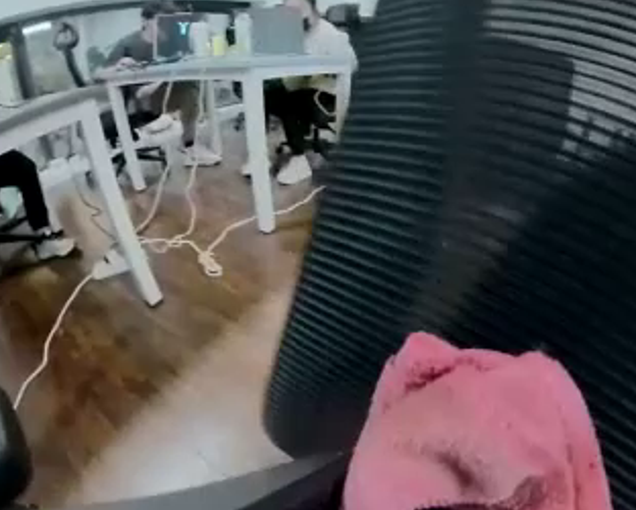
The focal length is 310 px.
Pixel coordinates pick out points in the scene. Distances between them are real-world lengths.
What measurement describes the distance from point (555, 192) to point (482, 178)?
0.84 inches

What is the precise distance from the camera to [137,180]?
1.904m

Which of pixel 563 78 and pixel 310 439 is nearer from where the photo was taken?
pixel 563 78

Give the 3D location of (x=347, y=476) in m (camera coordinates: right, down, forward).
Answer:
(0.007, 0.069, 0.081)

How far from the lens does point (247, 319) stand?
105.0 centimetres

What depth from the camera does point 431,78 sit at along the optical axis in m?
0.092

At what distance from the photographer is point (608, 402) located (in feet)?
0.210

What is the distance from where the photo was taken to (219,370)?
889 mm

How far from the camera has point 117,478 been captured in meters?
0.623

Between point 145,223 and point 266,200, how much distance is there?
0.709 m

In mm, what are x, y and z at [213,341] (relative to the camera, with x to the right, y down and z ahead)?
(-349, 272, 975)

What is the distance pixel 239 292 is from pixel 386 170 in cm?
111.2

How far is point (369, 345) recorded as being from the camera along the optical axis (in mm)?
108

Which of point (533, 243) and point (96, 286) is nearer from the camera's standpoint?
point (533, 243)

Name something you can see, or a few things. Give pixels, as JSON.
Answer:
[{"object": "pink cloth", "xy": [469, 429]}]

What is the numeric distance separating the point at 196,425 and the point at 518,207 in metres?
0.909

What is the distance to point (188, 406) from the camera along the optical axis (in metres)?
0.792

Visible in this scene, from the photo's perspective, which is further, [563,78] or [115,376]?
[115,376]
